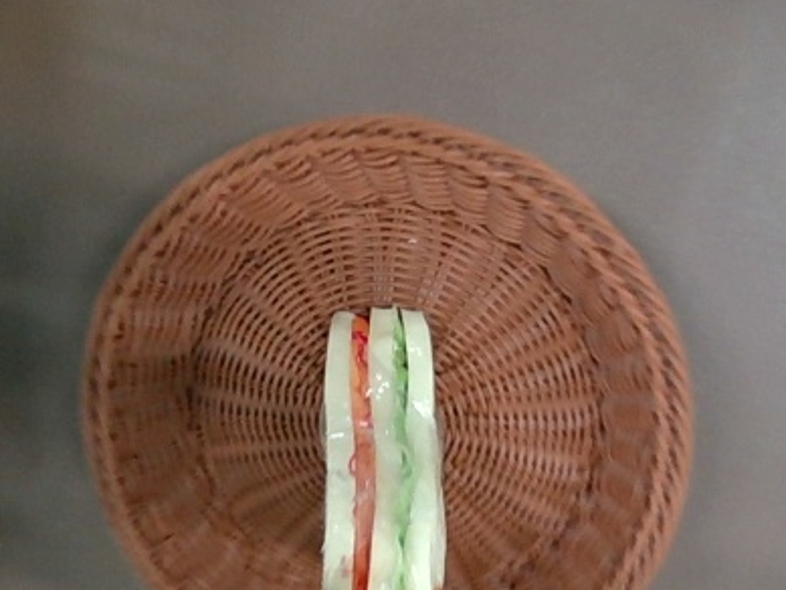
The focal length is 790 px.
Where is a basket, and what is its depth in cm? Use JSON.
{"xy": [586, 401], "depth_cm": 40.2}
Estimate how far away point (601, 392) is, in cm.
40.1
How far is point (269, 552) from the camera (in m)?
0.436
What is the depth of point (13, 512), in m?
0.461
